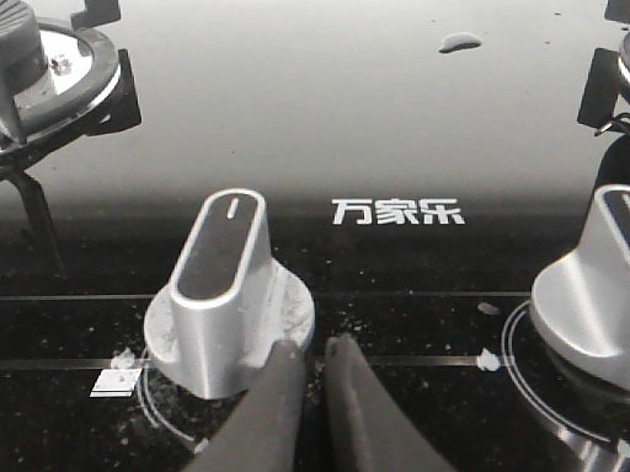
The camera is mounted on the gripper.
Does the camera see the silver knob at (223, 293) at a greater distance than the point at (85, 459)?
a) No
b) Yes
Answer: b
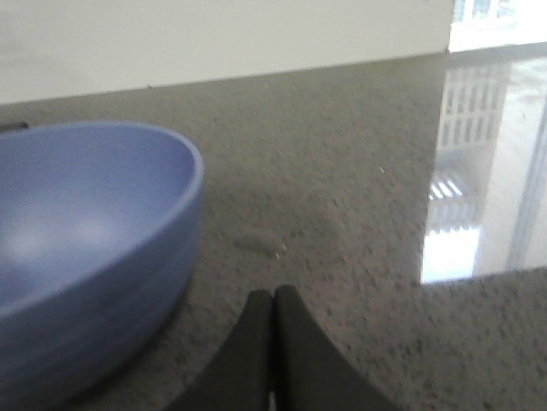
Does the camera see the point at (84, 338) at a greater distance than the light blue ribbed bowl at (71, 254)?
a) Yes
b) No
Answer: b
